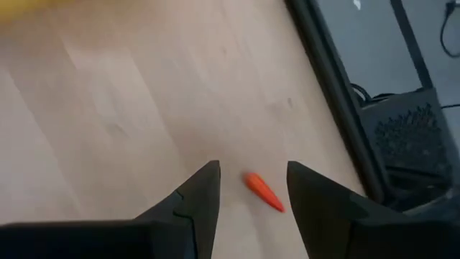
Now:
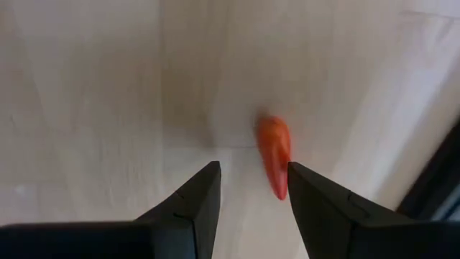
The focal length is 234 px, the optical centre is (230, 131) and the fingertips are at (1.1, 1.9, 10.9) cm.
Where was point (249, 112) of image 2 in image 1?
[237, 172]
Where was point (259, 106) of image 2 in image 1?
[241, 170]
